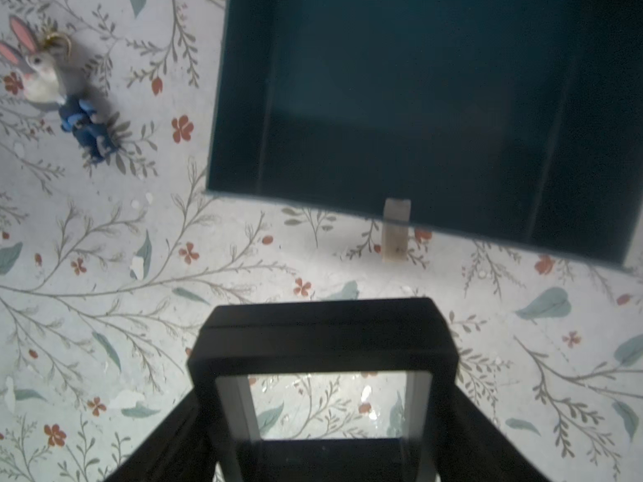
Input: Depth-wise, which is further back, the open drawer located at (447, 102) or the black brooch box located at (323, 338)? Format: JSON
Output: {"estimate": "open drawer"}
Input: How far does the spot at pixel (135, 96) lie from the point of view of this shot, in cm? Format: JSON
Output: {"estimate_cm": 19.4}
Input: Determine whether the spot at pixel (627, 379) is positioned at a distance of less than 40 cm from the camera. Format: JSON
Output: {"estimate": true}
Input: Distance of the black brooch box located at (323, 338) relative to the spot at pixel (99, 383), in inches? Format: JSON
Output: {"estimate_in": 9.8}
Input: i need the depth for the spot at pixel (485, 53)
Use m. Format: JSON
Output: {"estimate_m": 0.165}
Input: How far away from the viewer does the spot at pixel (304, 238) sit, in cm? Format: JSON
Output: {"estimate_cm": 19.3}
